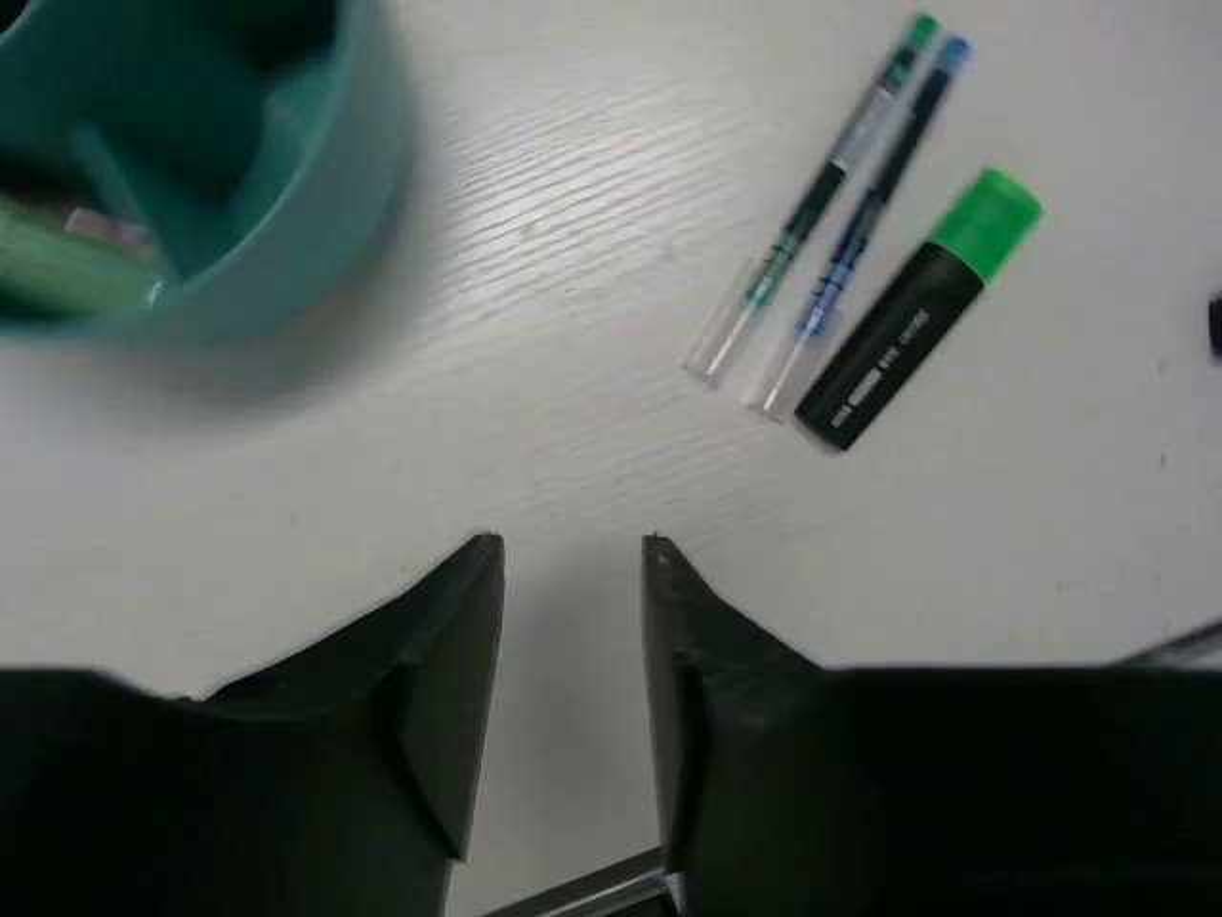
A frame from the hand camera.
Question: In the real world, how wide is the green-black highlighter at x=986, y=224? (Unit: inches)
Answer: 1.0 inches

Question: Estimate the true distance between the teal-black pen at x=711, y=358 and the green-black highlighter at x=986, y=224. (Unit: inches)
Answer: 3.9 inches

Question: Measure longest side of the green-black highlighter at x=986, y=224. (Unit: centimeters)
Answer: 10.5 centimeters

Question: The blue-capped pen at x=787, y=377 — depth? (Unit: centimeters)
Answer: 26.2 centimeters

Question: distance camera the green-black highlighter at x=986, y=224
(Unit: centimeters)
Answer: 24.5 centimeters

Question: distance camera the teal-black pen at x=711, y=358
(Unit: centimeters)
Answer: 26.0 centimeters

